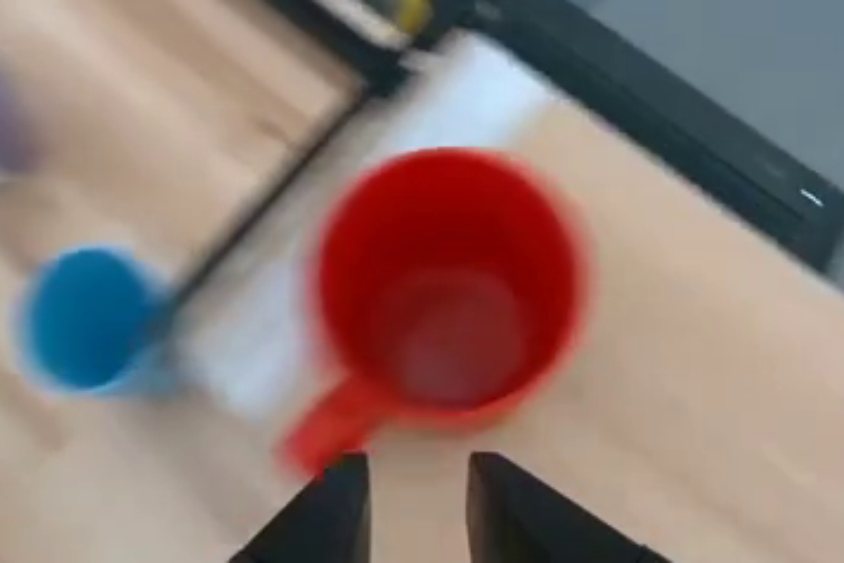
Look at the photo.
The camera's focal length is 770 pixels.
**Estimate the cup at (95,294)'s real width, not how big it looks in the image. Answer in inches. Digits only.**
3.1

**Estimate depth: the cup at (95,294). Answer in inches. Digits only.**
17.0

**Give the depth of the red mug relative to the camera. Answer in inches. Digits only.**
12.8

